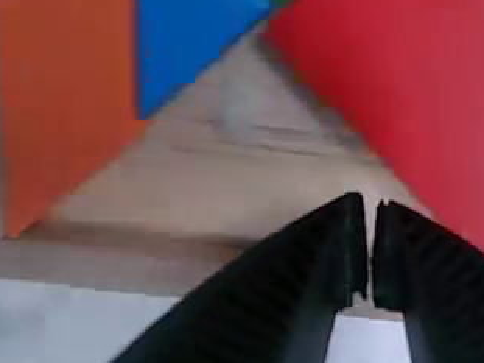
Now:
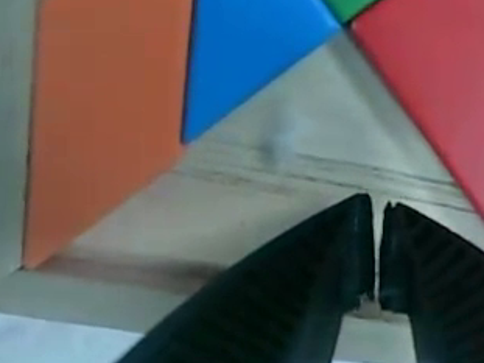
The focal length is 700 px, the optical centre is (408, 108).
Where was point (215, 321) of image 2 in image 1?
on the gripper
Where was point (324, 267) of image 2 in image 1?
on the gripper
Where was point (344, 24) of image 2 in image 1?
moved
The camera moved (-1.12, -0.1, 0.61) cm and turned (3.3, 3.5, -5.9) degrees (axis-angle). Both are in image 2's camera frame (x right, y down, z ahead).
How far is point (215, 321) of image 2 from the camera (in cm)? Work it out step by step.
Match in image 1: it moves with the camera, so can't triangulate
Depth: about 9.7 cm
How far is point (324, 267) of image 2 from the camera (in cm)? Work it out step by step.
Match in image 1: it moves with the camera, so can't triangulate
Depth: about 11.1 cm
